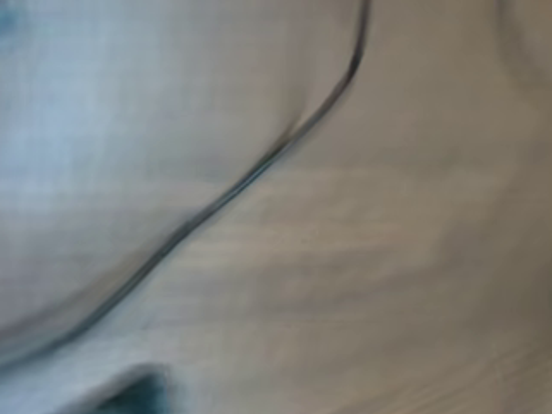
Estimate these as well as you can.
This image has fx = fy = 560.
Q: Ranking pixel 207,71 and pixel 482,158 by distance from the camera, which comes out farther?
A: Pixel 482,158 is further away.
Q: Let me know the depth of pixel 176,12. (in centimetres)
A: About 30.0 cm from the camera.
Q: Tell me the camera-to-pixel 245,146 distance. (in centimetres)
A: It's roughly 32.6 cm from the lens.
